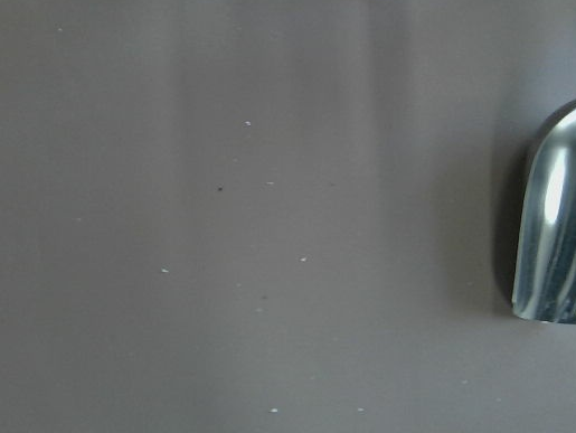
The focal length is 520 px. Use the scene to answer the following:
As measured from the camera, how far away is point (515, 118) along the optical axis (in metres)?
0.335

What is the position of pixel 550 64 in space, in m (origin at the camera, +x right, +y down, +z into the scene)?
(0.169, -0.098, 0.336)

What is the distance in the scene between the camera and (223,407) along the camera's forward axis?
1.069 feet

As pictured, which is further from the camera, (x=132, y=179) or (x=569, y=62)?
(x=569, y=62)

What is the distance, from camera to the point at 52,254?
0.307 meters

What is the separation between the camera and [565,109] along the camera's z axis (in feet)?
0.984

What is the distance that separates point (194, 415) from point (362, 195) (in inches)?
6.82

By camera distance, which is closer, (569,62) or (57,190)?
(57,190)

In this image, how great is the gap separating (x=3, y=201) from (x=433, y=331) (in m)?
0.277

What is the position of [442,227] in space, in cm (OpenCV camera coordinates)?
(9.9, 0.7, 33.5)

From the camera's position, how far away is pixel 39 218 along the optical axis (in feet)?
0.999

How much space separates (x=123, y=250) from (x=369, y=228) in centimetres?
15.3

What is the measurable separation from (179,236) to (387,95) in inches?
6.16

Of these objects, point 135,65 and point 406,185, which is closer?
point 135,65

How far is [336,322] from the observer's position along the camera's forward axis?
33.1 cm

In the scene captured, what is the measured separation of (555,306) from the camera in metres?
0.335

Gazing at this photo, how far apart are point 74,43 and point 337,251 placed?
0.203 metres

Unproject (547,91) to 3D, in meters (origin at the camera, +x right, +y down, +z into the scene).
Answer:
(0.167, -0.081, 0.337)

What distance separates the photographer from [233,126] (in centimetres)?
31.5

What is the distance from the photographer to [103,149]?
1.004 feet

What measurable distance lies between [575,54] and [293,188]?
203 millimetres
